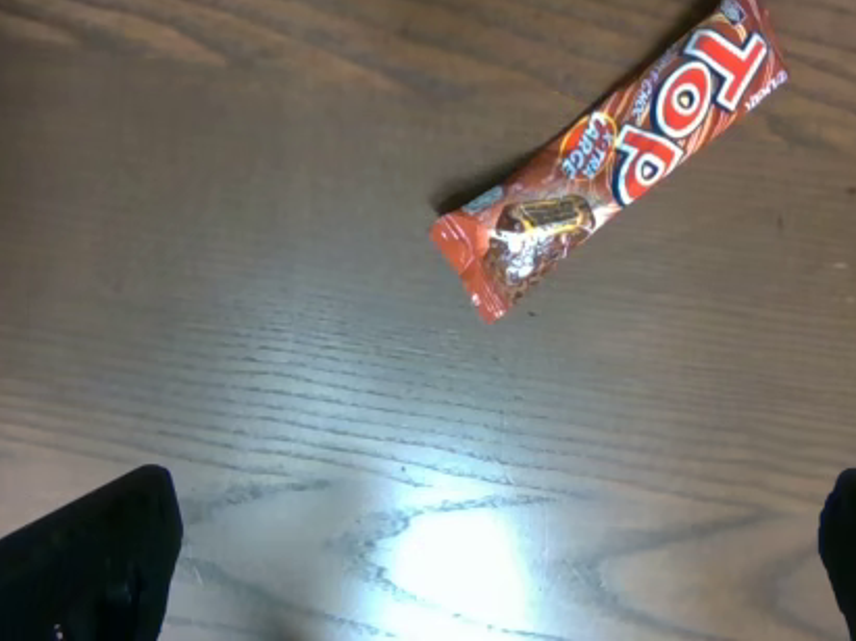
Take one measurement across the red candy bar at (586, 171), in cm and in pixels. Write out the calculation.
Physical span ≈ 16.9 cm
Opposite edges: (457, 273), (769, 28)
Apparent span = √((769 - 457)² + (273 - 28)²) = 397 px
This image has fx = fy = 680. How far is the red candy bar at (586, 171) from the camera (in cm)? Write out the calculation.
Distance from the camera = focal length × physical span / apparent span = 680 × 16.9 / 397 = 28.9 cm
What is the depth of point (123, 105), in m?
0.283
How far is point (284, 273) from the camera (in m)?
0.299
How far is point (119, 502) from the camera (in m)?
0.083
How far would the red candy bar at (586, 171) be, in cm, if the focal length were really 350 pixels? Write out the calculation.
Distance from the camera = focal length × physical span / apparent span = 350 × 16.9 / 397 = 14.9 cm
